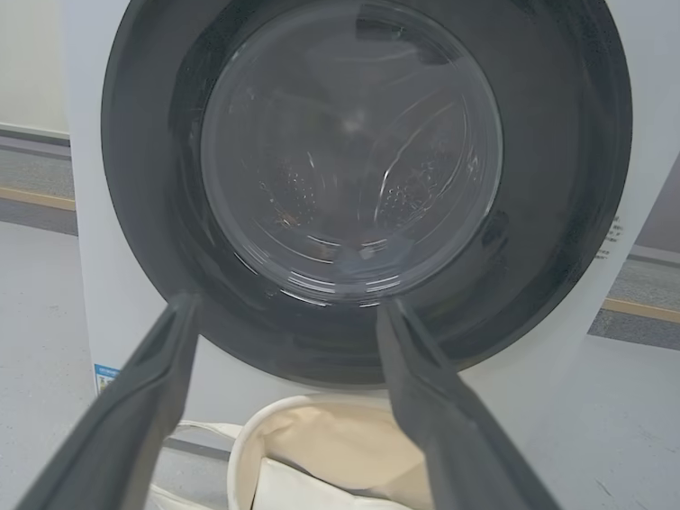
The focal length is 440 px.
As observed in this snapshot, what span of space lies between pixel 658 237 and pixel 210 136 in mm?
1512

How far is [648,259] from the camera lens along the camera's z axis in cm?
138.7

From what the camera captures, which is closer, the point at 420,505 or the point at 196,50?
the point at 196,50

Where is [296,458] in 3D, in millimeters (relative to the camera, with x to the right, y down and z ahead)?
(-55, 260, 561)

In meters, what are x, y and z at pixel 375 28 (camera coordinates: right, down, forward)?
(0.032, -0.206, 0.405)

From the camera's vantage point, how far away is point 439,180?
466 millimetres

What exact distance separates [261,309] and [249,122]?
0.667ft

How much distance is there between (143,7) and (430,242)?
359 millimetres

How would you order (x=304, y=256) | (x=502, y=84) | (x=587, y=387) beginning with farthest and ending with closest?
(x=587, y=387) > (x=304, y=256) > (x=502, y=84)

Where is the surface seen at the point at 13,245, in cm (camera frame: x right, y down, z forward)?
(-91.2, -2.7, 115.6)

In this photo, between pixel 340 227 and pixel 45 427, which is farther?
pixel 45 427

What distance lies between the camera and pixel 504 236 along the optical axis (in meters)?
0.440

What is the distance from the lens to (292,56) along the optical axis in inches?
16.74

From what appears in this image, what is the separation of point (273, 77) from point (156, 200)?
173mm

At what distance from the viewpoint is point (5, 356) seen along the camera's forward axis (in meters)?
0.800

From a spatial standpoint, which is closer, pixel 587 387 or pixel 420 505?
pixel 420 505

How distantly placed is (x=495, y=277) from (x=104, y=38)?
0.449 m

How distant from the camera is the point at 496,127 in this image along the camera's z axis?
1.382 feet

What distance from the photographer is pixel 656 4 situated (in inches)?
14.53

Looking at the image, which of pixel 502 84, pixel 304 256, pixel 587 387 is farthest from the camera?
pixel 587 387

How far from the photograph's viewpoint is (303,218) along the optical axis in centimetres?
51.0

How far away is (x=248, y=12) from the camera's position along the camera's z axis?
0.392 metres

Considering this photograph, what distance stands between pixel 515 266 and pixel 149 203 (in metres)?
0.374
